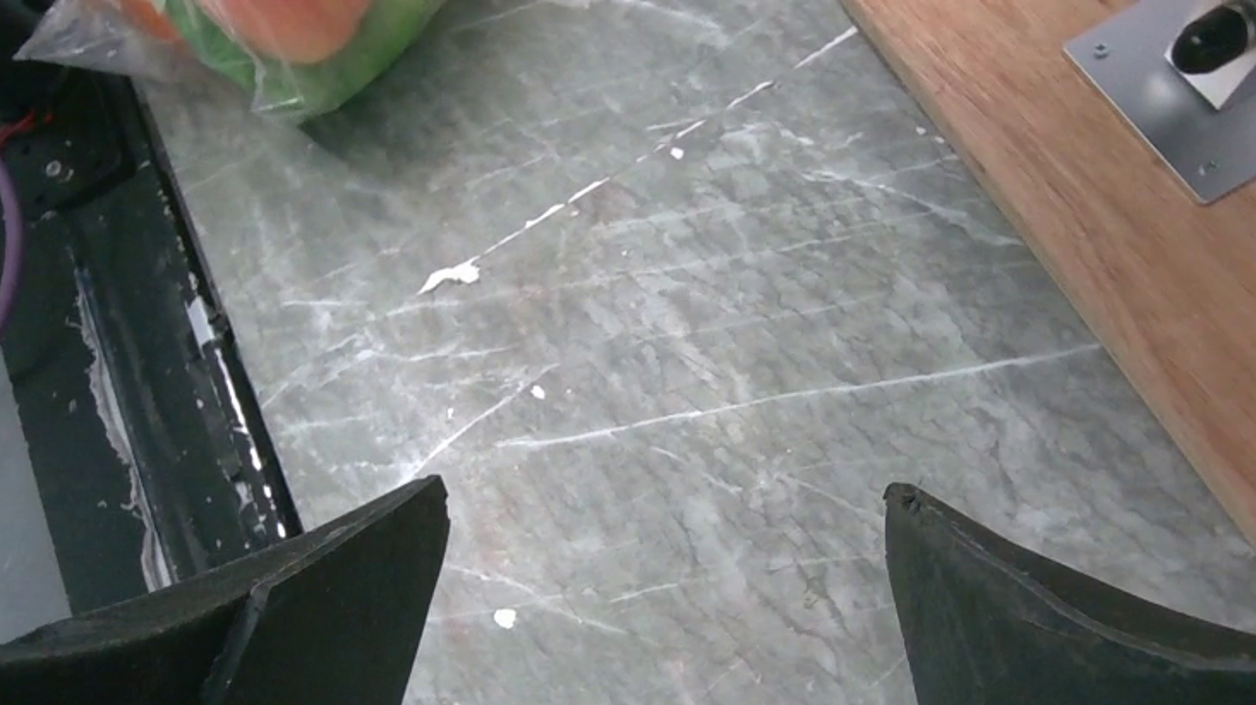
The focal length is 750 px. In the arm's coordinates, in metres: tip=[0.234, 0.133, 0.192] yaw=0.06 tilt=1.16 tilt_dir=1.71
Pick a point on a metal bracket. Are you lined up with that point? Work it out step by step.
Metal bracket: at (1222, 144)
Going straight down, the gripper lands at: (746, 567)
Error right in the image ≈ 0.213 m
Error up in the image ≈ 0.178 m
Image right, in the arm's axes = (cos(yaw), sin(yaw)) = (cos(0.06), sin(0.06)) = (0.998, 0.060)
Image up, in the arm's axes = (-sin(yaw), cos(yaw)) = (-0.060, 0.998)
Move = error right × image right + error up × image up = 0.213 × (0.998, 0.060) + 0.178 × (-0.060, 0.998) = (0.202, 0.190) m
Goal = tip + move = (0.234, 0.133) + (0.202, 0.190) = (0.436, 0.323) m
Length of the move = √(0.202² + 0.190²) = 0.277 m
Lined up (within 0.02 m)? 0.277 ≥ 0.02, so no
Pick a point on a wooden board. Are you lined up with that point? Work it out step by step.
Wooden board: at (1237, 292)
Going straight down, the gripper lands at: (746, 567)
Error right in the image ≈ 0.209 m
Error up in the image ≈ 0.110 m
Image right, in the arm's axes = (cos(yaw), sin(yaw)) = (cos(0.06), sin(0.06)) = (0.998, 0.060)
Image up, in the arm's axes = (-sin(yaw), cos(yaw)) = (-0.060, 0.998)
Move = error right × image right + error up × image up = 0.209 × (0.998, 0.060) + 0.110 × (-0.060, 0.998) = (0.202, 0.122) m
Goal = tip + move = (0.234, 0.133) + (0.202, 0.122) = (0.436, 0.255) m
Length of the move = √(0.202² + 0.122²) = 0.236 m
Lined up (within 0.02 m)? 0.236 ≥ 0.02, so no
